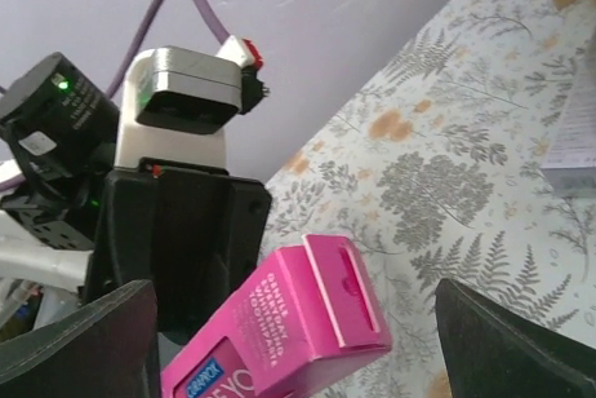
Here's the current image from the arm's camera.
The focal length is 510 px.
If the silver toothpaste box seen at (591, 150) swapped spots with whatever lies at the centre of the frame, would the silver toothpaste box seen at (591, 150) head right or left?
Left.
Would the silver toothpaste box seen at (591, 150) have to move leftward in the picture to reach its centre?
Yes.
